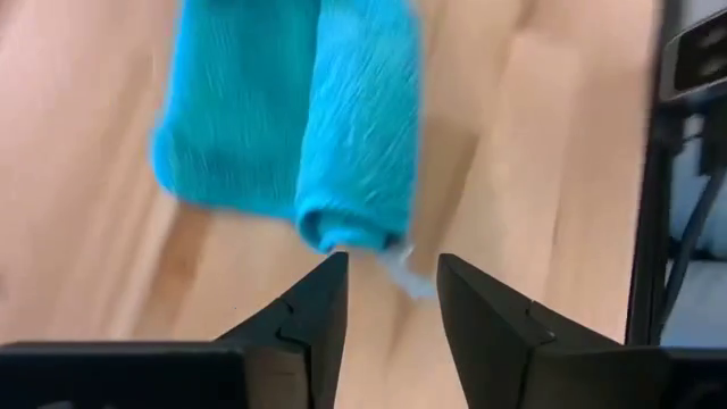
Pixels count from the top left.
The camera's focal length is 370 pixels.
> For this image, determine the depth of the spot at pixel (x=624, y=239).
19.0 centimetres
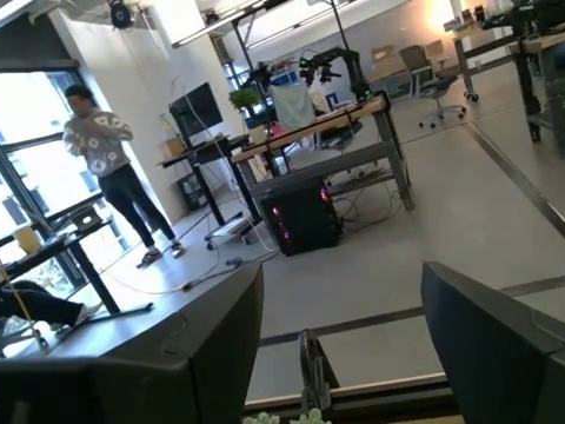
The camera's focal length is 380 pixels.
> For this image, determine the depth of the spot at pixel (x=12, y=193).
386.6 centimetres
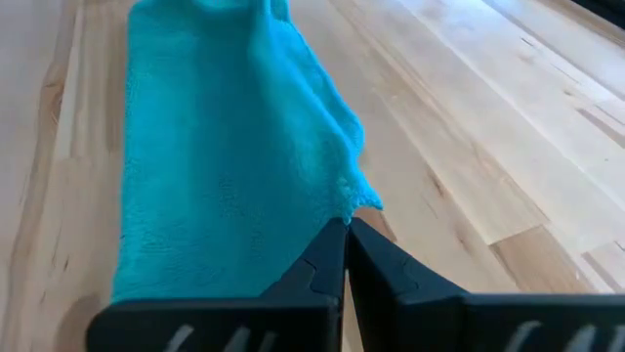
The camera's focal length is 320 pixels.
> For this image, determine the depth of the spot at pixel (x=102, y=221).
16.9 centimetres
